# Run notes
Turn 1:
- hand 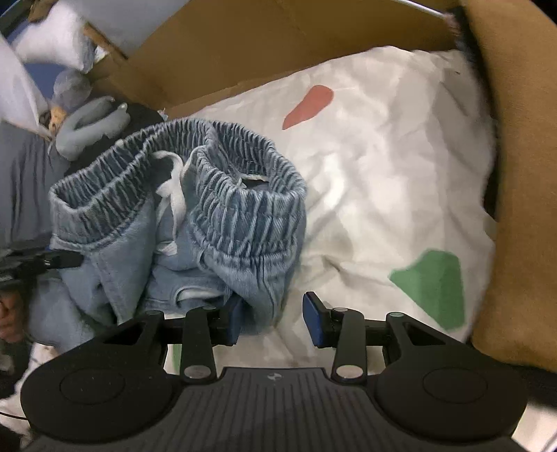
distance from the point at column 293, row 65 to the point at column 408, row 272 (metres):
0.397
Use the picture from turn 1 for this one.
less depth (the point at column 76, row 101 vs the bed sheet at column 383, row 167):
bed sheet at column 383, row 167
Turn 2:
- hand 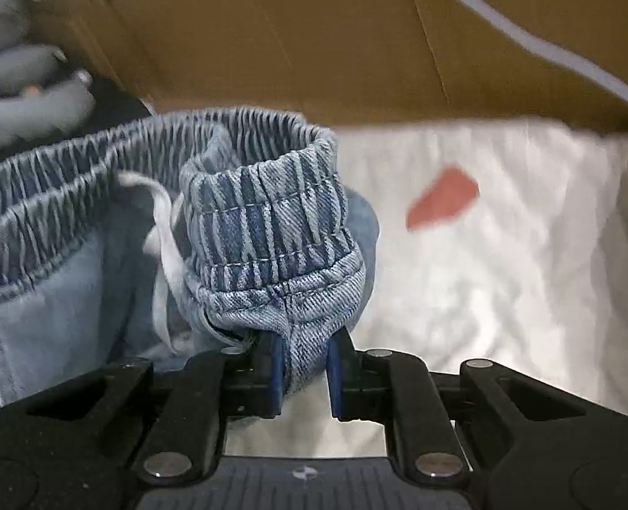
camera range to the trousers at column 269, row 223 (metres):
0.119
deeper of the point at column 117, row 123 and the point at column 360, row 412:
point at column 117, row 123
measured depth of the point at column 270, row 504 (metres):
0.052
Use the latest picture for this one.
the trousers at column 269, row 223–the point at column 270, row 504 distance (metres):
0.078
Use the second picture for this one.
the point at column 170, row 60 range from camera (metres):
0.706
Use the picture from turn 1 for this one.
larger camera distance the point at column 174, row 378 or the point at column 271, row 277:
point at column 271, row 277
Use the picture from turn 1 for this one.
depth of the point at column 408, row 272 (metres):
0.144
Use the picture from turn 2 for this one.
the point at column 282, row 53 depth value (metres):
0.574
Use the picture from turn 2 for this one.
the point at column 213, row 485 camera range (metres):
0.055
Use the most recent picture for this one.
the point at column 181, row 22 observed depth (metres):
0.614
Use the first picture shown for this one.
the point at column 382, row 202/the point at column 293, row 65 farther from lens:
point at column 293, row 65
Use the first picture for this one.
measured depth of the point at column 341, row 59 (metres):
0.282
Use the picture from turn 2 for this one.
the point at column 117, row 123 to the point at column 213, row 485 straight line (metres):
0.779
